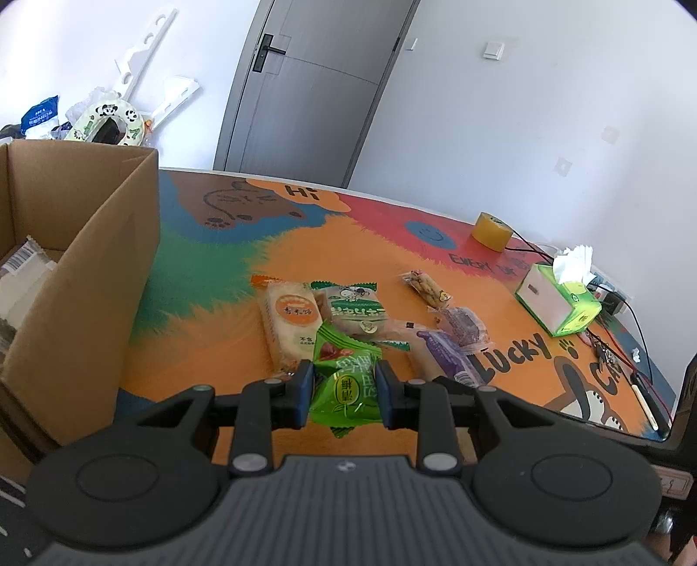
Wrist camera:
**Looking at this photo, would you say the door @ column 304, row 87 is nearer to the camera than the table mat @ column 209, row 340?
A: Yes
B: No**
B: No

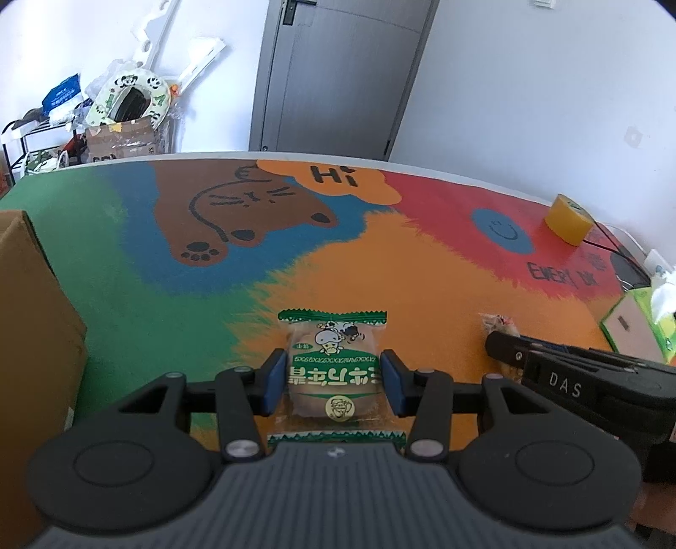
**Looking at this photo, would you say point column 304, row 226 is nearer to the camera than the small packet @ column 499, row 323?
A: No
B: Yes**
A: No

